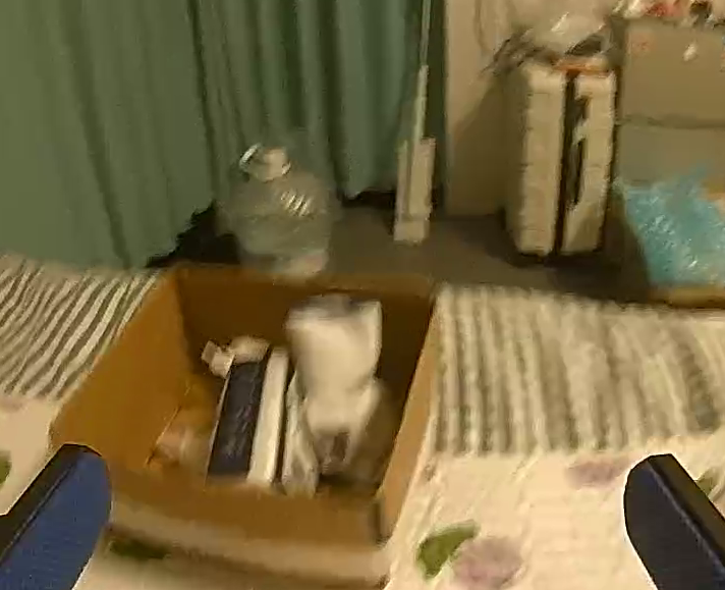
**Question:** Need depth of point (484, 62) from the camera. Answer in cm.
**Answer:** 202

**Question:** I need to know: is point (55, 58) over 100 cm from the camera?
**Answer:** Yes

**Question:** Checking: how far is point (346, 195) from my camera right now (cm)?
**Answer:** 240

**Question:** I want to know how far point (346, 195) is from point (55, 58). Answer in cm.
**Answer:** 126

